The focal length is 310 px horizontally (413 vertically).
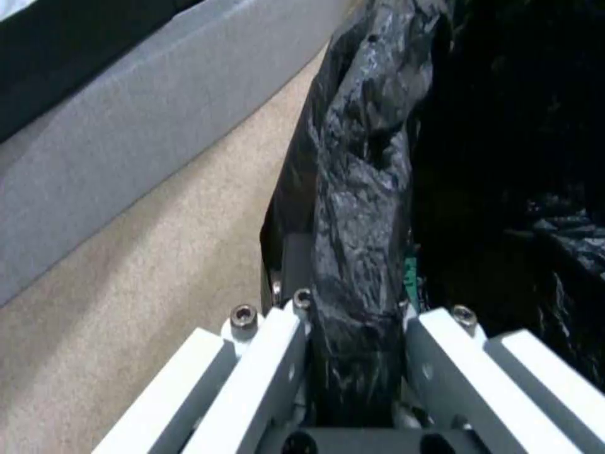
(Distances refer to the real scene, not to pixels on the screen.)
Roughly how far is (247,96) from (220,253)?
25.6 centimetres

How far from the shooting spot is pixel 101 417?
0.388 meters

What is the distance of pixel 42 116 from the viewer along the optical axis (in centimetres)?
36.5

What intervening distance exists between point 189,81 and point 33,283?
0.333 m

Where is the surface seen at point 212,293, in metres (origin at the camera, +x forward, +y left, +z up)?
(0.472, 0.137, -0.077)

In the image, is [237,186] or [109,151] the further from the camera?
[237,186]

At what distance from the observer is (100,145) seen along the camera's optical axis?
439mm

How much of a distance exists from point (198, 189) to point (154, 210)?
0.079m

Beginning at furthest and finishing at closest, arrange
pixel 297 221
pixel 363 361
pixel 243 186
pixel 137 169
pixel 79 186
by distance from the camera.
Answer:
pixel 243 186
pixel 137 169
pixel 79 186
pixel 297 221
pixel 363 361

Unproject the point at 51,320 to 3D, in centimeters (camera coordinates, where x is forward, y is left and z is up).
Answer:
(44.1, 36.3, -10.2)

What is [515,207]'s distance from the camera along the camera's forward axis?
231 millimetres

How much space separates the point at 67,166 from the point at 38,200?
49 mm

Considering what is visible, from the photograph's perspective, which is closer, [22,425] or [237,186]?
[22,425]

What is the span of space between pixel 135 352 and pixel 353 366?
0.430 meters

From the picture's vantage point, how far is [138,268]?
0.486 metres

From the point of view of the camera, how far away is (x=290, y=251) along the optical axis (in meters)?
0.123

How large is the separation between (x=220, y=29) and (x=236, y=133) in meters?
0.161

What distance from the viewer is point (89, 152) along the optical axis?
0.432 meters

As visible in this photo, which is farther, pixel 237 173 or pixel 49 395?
pixel 237 173

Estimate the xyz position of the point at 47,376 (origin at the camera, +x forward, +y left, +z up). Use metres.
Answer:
(0.407, 0.340, -0.150)

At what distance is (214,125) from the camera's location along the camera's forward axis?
587 mm

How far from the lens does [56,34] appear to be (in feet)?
1.067

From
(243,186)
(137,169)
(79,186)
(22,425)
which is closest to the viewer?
(22,425)
